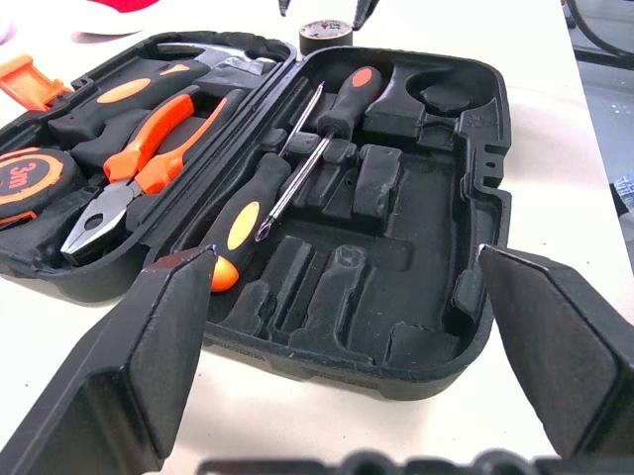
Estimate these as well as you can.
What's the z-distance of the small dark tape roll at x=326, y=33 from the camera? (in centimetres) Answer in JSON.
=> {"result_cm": 33.6}
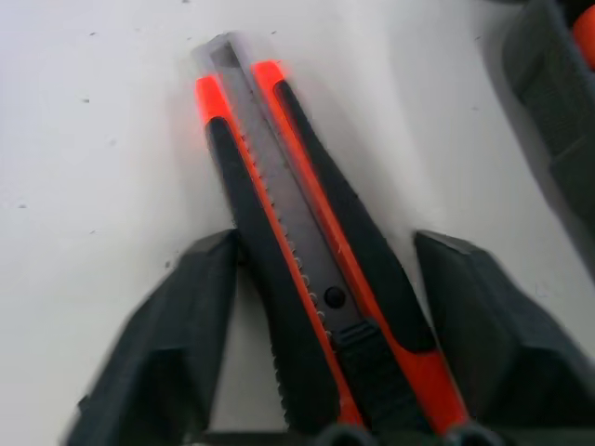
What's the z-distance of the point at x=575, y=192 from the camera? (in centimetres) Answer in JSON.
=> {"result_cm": 9.9}
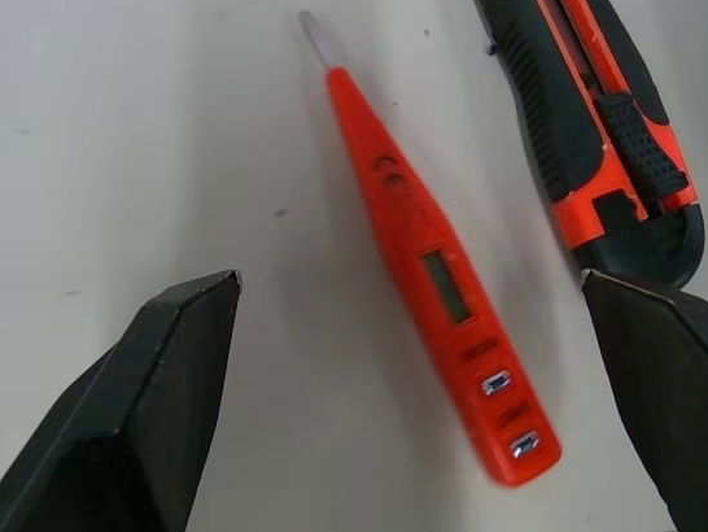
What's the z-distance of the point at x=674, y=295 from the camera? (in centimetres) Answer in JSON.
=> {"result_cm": 7.5}
